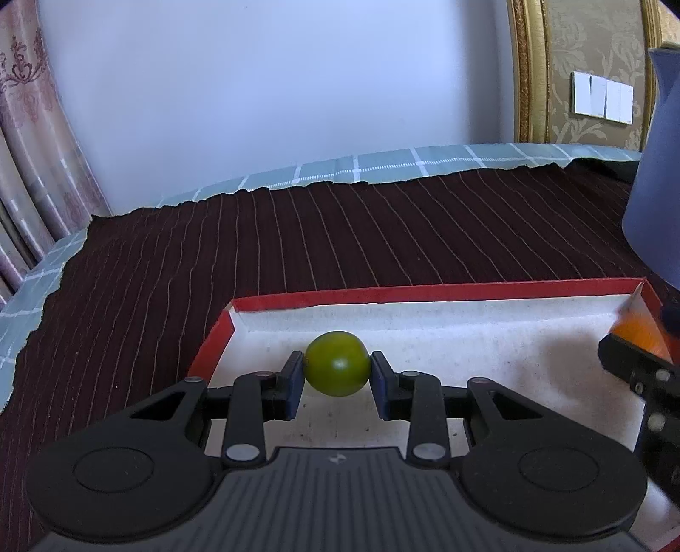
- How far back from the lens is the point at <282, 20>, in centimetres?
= 48.7
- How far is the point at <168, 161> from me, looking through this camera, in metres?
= 0.748
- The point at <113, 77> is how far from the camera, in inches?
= 22.1
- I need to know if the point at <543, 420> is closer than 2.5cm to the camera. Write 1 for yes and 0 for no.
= 0
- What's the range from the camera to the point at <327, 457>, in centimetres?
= 5.9
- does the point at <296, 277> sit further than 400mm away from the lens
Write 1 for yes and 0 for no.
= 0
